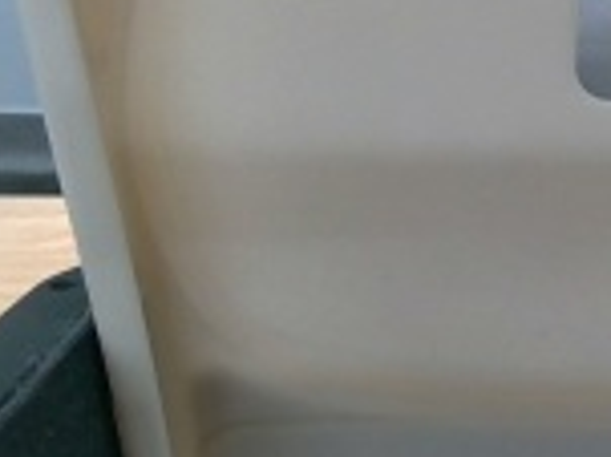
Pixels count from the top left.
Input: Assess if the surface at (6, 171) is at a larger distance from the camera than the surface at (430, 442). True or false?
Output: true
Input: Can you tell how far the point at (467, 260) is from the camera? [mm] Digits only.
Output: 74
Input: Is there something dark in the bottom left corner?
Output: Yes, a dark object is there.
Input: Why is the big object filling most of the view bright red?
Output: It isn't red; it's a pale grey or cream colour.
Input: Compute the depth of the surface at (487, 406) in camera coordinates. [mm] Digits only.
Output: 80
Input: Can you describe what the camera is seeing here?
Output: A pale, smooth object with a raised edge fills most of this blurry close-up, with a rounded opening or patch near the top right. On the left there is a dark object at the bottom corner, with a bit of light wood-like surface and a dark band behind it.
